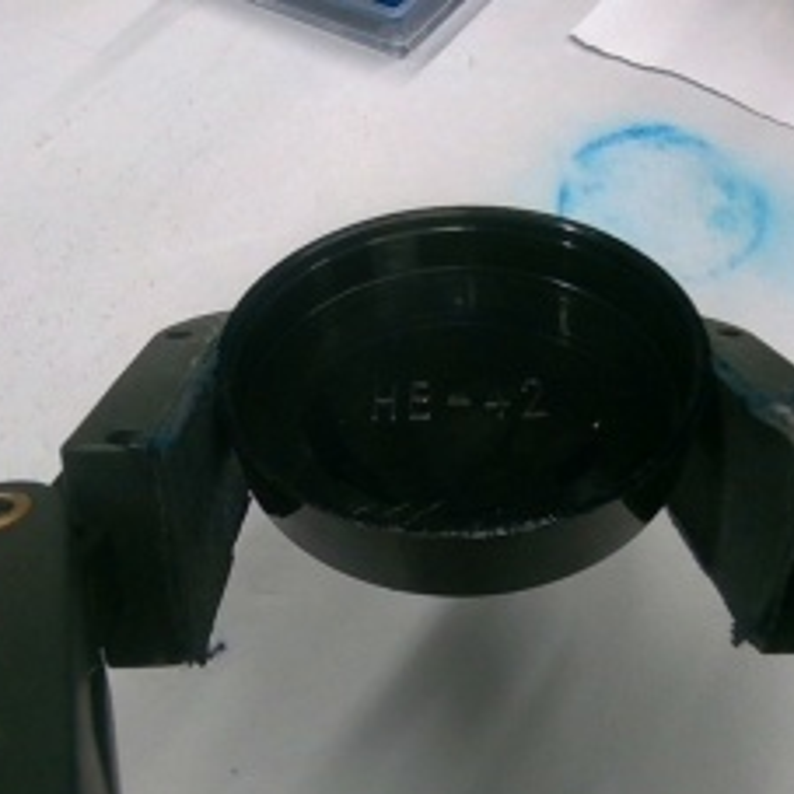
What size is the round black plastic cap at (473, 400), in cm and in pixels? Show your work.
True size ≈ 5.6 cm
Edges: (222, 400), (701, 400)
Apparent size = 701 − 222 = 479 px
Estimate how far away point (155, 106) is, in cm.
21.4
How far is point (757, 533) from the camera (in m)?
0.082
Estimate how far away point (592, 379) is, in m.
0.102
